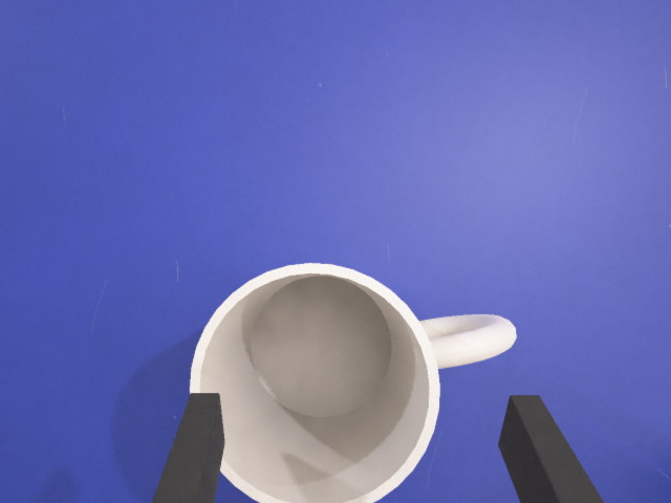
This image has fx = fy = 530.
<question>the camera and the surface at (286, 365) more than 50 centimeters apart? (yes/no)</question>
<answer>No.</answer>
<question>Estimate how far from the lens the mug seen at (329, 383) is. Answer in cm.</question>
<answer>25.5</answer>
<question>The surface at (565, 8) — depth (cm)?</question>
<answer>27.0</answer>
